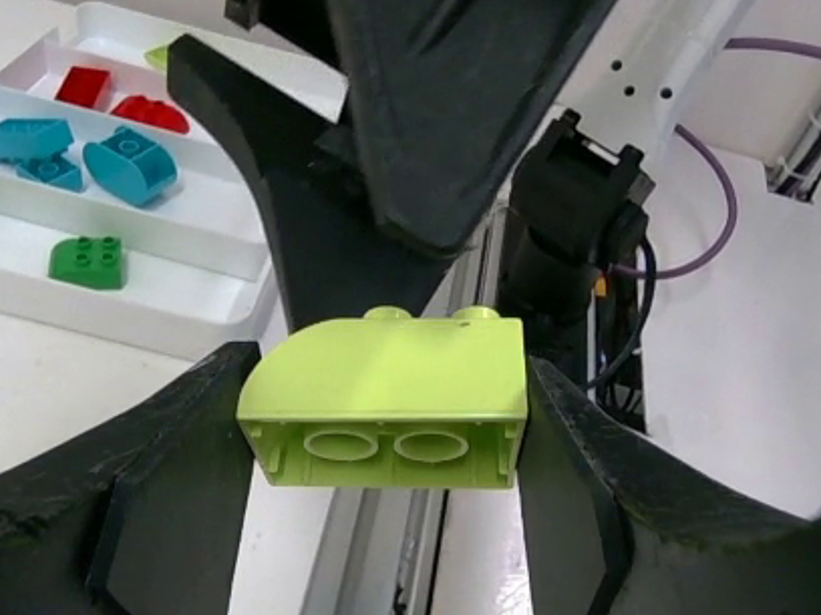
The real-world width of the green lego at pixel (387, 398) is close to 3.3 centimeters.
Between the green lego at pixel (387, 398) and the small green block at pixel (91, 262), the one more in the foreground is the green lego.
